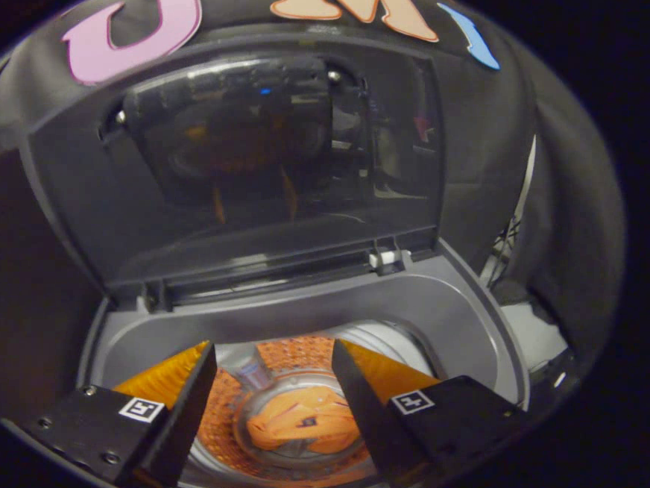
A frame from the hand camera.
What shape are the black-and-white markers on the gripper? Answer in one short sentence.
The markers are square.
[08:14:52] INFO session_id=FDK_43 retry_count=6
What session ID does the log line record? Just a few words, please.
Session ID FDK_43
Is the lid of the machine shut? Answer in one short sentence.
No, the lid is raised.
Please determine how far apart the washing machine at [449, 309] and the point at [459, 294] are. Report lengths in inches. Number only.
0.7
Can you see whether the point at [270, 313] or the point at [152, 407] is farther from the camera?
point at [270, 313]
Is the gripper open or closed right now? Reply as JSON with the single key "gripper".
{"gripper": "open"}
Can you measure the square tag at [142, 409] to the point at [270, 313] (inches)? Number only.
5.7
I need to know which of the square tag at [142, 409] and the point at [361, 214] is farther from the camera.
point at [361, 214]
